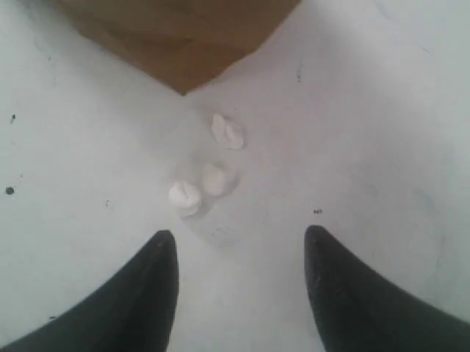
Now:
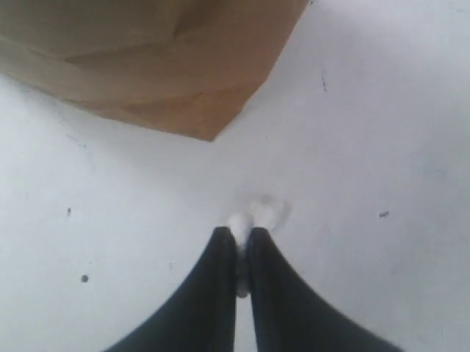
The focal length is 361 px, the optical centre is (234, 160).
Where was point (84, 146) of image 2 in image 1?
[49, 57]
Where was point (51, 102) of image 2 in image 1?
[25, 0]
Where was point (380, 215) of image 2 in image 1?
[314, 211]
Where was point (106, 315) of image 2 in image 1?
[25, 235]
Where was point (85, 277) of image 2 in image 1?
[11, 190]
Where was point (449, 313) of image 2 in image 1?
hidden
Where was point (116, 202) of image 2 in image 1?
[67, 125]
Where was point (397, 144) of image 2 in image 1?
[346, 152]
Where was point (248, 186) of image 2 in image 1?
[205, 150]
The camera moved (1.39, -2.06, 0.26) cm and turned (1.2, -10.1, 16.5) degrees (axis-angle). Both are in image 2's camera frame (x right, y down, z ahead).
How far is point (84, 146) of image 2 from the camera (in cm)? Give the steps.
In image 1: (49, 57)
Lens distortion: small
With the camera's turn undone = (49, 57) rotated by (-1.2, 10.1, -16.5) degrees = (105, 116)
Disparity in y = 116 - 146 = -30 px
Pixels from centre = 116 - 160 = -44 px
Depth = (focal length × move down - pixels from centre × move ahead) / disparity = (361 × (-2.06) - (-44) × 0.26) / (-30) = (-743.66 - (-11.44)) / (-30) = -732.22 / (-30) = 24.4 cm
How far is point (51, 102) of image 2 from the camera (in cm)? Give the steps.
In image 1: (25, 0)
Lens distortion: small
With the camera's turn undone = (25, 0) rotated by (-1.2, 10.1, -16.5) degrees = (72, 73)
Disparity in y = 73 - 102 = -29 px
Pixels from centre = 73 - 160 = -87 px
Depth = (focal length × move down - pixels from centre × move ahead) / disparity = (361 × (-2.06) - (-87) × 0.26) / (-29) = (-743.66 - (-22.62)) / (-29) = -721.04 / (-29) = 24.9 cm
